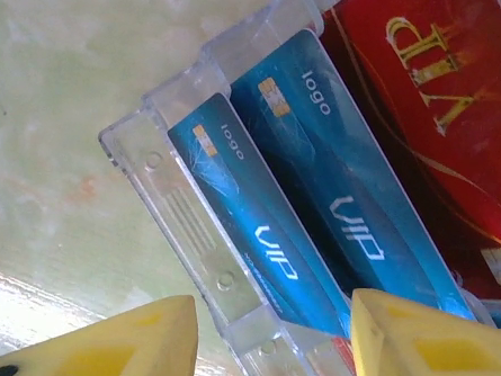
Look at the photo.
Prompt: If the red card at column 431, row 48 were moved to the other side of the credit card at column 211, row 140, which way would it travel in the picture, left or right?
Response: left

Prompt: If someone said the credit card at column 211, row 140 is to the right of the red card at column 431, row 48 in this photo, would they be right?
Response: no

